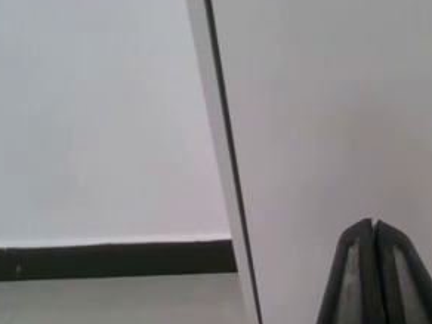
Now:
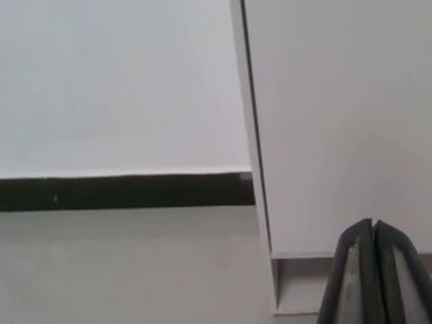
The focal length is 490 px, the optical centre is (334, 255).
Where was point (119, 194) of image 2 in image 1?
[90, 264]
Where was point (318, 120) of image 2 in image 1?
[325, 241]
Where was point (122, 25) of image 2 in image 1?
[82, 84]
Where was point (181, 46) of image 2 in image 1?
[156, 106]
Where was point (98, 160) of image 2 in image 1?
[64, 229]
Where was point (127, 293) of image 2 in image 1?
out of view
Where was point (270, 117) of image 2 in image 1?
[259, 240]
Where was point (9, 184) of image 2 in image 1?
out of view
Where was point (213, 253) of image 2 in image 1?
out of view
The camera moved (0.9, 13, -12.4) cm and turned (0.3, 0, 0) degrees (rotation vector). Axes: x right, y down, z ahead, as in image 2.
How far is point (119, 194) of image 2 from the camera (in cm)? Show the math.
In image 1: (90, 264)
Lens distortion: small
With the camera's turn undone = (90, 264) rotated by (-0.3, 0, 0) degrees = (90, 267)
Parallax in y = 267 − 194 = 73 px
Pixels from centre = 267 − 255 = 12 px
Depth = (focal length × move down − pixels from centre × move ahead) ÷ parallax = (490 × 13 − 12 × (-12.4)) ÷ 73 = (6370 − (-148.8)) ÷ 73 = 6518.8 ÷ 73 = 89.3 cm
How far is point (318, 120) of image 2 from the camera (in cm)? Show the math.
In image 1: (325, 241)
Lens distortion: small
With the camera's turn undone = (325, 241) rotated by (-0.3, 0, 0) degrees = (325, 244)
Parallax in y = 244 − 120 = 124 px
Pixels from centre = 244 − 255 = -11 px
Depth = (focal length × move down − pixels from centre × move ahead) ÷ parallax = (490 × 13 − (-11) × (-12.4)) ÷ 124 = (6370 − 136.4) ÷ 124 = 6233.6 ÷ 124 = 50.3 cm
